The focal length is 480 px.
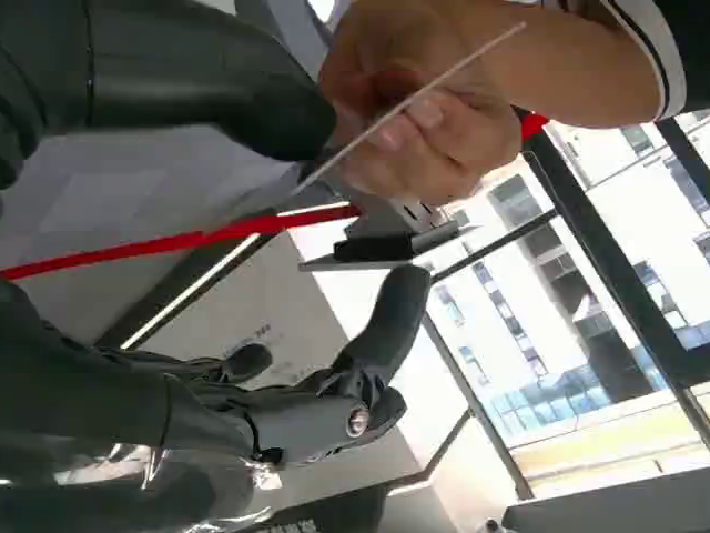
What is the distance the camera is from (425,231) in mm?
1211

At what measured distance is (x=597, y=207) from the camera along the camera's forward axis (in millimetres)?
3219

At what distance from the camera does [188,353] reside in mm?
3447

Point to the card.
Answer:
(453, 71)

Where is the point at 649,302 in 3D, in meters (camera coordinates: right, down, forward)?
(1.831, 0.226, 3.097)

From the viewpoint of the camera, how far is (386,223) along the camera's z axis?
1.21 metres

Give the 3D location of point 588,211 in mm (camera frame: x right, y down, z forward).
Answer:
(1517, -359, 3228)

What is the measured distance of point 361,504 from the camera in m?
2.98

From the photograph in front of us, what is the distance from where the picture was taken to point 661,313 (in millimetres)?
3074

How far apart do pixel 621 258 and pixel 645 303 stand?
1.029ft

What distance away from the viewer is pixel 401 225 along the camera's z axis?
1192 millimetres

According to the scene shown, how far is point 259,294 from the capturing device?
3144 mm
